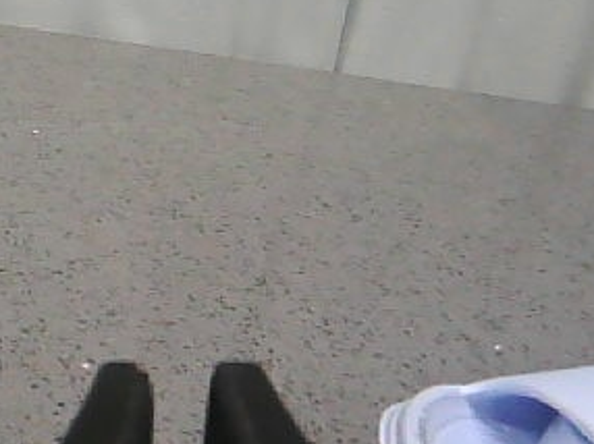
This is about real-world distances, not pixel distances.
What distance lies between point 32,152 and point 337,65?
273 millimetres

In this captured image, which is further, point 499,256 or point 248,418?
point 499,256

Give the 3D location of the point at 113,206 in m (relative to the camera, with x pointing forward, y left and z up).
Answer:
(0.409, 0.074, 0.006)

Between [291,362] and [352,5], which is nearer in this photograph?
[291,362]

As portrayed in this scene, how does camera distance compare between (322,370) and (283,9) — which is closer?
(322,370)

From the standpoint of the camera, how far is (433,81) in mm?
684

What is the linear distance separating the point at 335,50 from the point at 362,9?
31 millimetres

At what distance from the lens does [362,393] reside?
0.340m

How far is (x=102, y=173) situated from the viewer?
0.433m

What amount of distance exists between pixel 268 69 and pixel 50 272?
0.993ft

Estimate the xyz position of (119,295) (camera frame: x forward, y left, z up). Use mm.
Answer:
(351, 61, -26)

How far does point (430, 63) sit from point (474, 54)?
38mm

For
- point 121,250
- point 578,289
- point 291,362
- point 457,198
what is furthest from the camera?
point 457,198

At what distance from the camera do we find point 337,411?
32.7 cm

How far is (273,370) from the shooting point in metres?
0.337

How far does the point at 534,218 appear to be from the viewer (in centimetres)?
51.2

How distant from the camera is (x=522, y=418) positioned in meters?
0.297

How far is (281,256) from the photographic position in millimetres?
409

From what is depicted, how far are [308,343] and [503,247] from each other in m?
0.148

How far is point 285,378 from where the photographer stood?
335 mm

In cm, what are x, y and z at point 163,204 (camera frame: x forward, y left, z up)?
(42.3, 5.6, 0.7)

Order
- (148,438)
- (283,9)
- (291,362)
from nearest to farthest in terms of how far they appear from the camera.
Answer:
(148,438) → (291,362) → (283,9)

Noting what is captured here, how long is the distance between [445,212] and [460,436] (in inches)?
8.79
